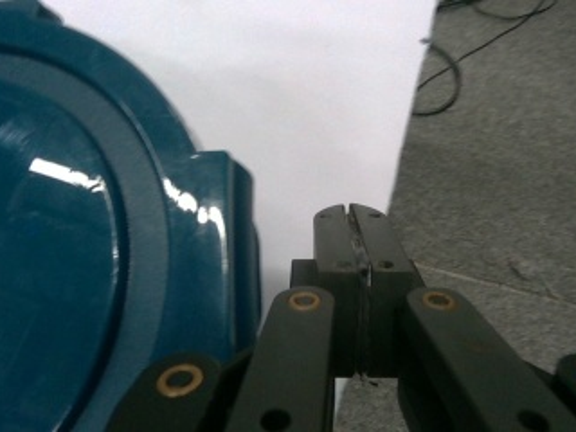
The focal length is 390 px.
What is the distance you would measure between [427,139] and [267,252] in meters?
0.932

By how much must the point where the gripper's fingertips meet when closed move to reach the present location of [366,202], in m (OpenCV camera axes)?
(0.020, -0.015, 0.070)

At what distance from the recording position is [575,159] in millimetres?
966

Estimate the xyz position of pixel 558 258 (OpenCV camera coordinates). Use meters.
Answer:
(0.654, 0.102, 0.896)

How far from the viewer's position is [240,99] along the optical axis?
0.647ft

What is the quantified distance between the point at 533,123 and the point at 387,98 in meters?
1.027

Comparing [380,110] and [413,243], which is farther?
[413,243]

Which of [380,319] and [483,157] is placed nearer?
[380,319]

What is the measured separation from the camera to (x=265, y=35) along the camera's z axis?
0.681 feet

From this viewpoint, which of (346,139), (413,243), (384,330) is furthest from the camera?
(413,243)

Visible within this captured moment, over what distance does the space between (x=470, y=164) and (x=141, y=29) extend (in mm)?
942

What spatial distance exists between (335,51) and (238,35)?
0.171ft

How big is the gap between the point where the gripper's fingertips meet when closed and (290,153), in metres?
0.087

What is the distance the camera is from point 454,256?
0.910 meters

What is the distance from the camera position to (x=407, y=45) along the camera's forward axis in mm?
204

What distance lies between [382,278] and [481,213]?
975 millimetres

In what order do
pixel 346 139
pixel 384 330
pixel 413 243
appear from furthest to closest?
pixel 413 243, pixel 346 139, pixel 384 330

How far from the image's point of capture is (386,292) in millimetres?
79

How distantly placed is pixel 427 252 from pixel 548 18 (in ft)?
2.676

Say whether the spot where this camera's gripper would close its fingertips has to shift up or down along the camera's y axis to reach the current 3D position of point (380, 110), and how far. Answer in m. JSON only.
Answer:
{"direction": "up", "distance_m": 0.061}

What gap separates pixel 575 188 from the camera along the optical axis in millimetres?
944

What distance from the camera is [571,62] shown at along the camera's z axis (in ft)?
3.442

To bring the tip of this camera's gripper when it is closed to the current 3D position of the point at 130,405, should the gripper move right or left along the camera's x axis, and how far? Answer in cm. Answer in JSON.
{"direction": "left", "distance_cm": 3.7}

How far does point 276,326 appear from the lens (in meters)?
0.066

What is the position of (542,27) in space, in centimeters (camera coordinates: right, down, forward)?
(74.3, -54.9, 108.5)

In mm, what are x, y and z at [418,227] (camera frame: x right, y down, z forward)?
(319, 29, 935)

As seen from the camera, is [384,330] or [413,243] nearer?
[384,330]
